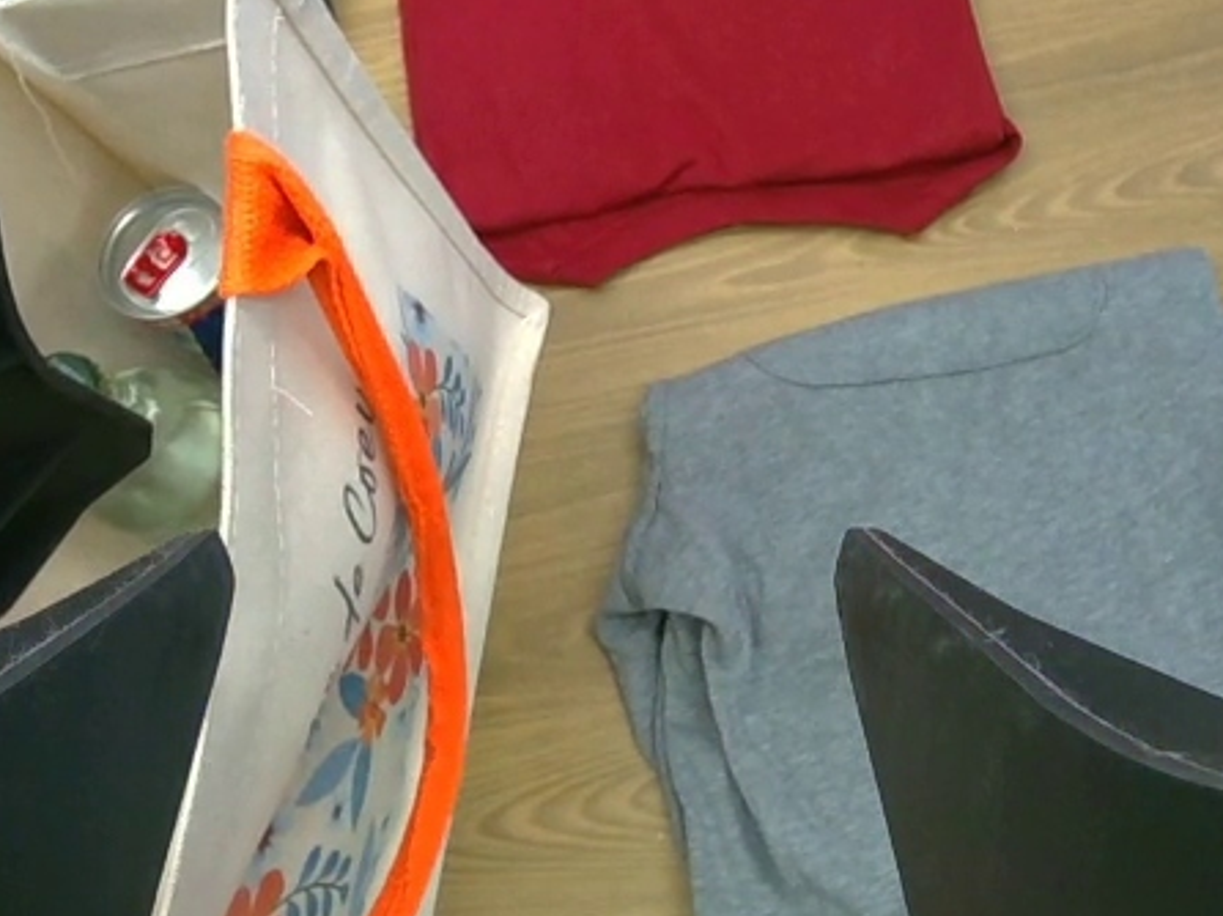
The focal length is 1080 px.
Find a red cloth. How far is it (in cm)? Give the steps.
Location: (667, 42)
Edges: (413, 107), (966, 2)
Apparent size = √((966 - 413)² + (107 - 2)²) = 563 px
True size ≈ 26.5 cm
Distance from the camera = focal length · true size / apparent size = 1080 · 26.5 / 563 = 50.8 cm
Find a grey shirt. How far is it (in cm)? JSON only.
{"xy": [1065, 437], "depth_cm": 41.1}
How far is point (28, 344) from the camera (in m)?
0.21
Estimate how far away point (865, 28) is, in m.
0.50
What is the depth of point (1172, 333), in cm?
41.3
